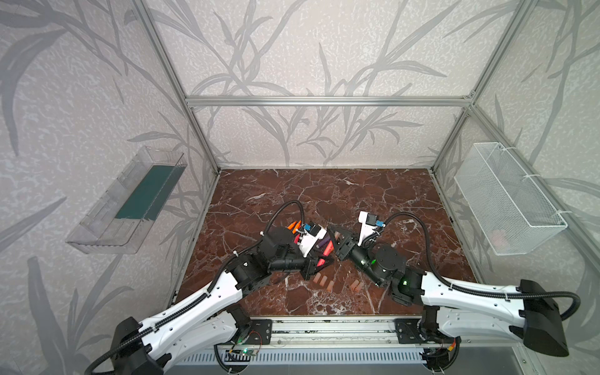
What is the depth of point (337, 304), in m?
0.81
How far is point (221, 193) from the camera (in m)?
1.14
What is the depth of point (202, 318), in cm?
46.7
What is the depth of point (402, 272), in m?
0.50
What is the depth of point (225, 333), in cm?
60.4
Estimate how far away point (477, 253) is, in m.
0.97
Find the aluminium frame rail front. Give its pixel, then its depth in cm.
(287, 332), 76.6 cm
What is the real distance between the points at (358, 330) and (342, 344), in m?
0.07
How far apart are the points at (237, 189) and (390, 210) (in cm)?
75.4
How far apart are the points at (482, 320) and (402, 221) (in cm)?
52.1
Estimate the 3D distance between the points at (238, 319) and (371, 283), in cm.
47.3
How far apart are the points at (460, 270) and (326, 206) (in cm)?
59.4
